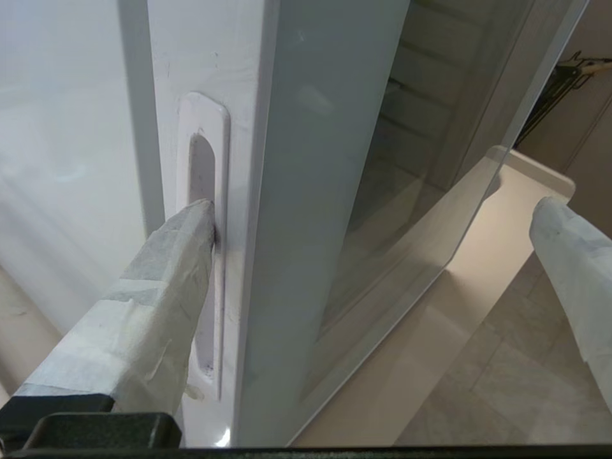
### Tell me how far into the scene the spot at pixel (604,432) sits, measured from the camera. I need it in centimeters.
The spot at pixel (604,432) lies at roughly 136.4 centimeters from the camera.

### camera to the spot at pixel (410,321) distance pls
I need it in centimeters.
The distance from the camera to the spot at pixel (410,321) is 46.7 centimeters.

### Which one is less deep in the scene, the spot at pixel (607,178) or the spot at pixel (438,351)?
Of the spot at pixel (607,178) and the spot at pixel (438,351), the one in front from the camera's view is the spot at pixel (438,351).

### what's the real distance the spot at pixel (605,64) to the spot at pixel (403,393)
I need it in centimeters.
distance from the spot at pixel (605,64) to the spot at pixel (403,393) is roughly 156.2 centimeters

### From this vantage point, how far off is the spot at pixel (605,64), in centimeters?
In camera coordinates, the spot at pixel (605,64) has a depth of 137.5 centimeters.

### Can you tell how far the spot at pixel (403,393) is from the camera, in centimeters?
The distance between the lens and the spot at pixel (403,393) is 39.7 centimeters.

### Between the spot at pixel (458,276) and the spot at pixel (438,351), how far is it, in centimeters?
From the spot at pixel (438,351) to the spot at pixel (458,276) it is 13.0 centimeters.

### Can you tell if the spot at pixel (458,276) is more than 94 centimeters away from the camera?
No.

